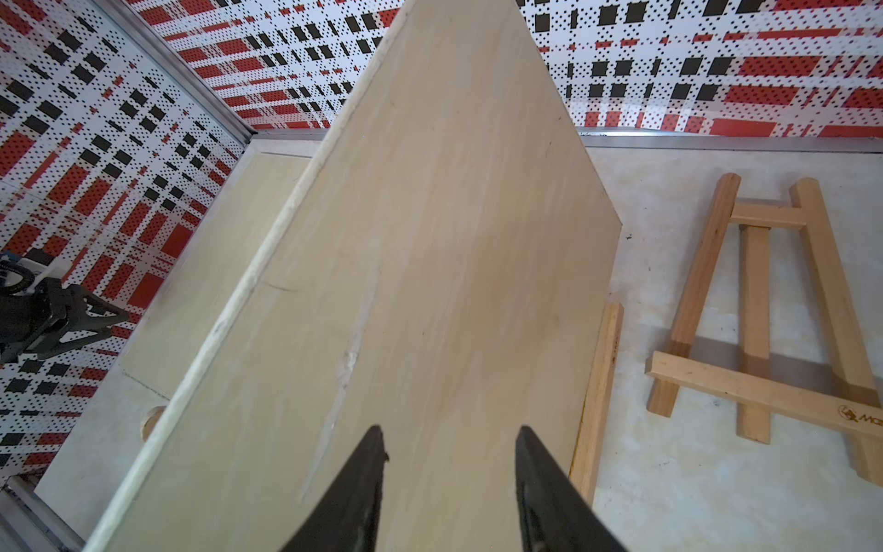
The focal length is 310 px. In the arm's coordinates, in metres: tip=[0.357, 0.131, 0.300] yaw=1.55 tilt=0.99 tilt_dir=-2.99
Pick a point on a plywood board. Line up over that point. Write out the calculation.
Plywood board: at (418, 317)
Spot straight below the gripper: (493, 452)
Error right in the image ≈ -0.022 m
Error up in the image ≈ 0.055 m
Image right, in the arm's axes = (cos(yaw), sin(yaw)) = (cos(1.55), sin(1.55)) = (0.021, 1.000)
Image up, in the arm's axes = (-sin(yaw), cos(yaw)) = (-1.000, 0.021)
Move = error right * image right + error up * image up = -0.022 * (0.021, 1.000) + 0.055 * (-1.000, 0.021) = (-0.055, -0.021) m
Target = tip + move = (0.357, 0.131) + (-0.055, -0.021) = (0.302, 0.110) m
Length of the move = sqrt((-0.055)^2 + (-0.021)^2) = 0.059 m
Already lined up (within 0.02 m)? 0.059 >= 0.02, so no
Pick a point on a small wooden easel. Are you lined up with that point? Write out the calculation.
Small wooden easel: at (798, 399)
Spot straight below the gripper: (493, 452)
Error right in the image ≈ 0.245 m
Error up in the image ≈ 0.039 m
Image right, in the arm's axes = (cos(yaw), sin(yaw)) = (cos(1.55), sin(1.55)) = (0.021, 1.000)
Image up, in the arm's axes = (-sin(yaw), cos(yaw)) = (-1.000, 0.021)
Move = error right * image right + error up * image up = 0.245 * (0.021, 1.000) + 0.039 * (-1.000, 0.021) = (-0.034, 0.246) m
Target = tip + move = (0.357, 0.131) + (-0.034, 0.246) = (0.323, 0.377) m
Length of the move = sqrt((-0.034)^2 + 0.246^2) = 0.248 m
Lined up (within 0.02 m)? 0.248 >= 0.02, so no
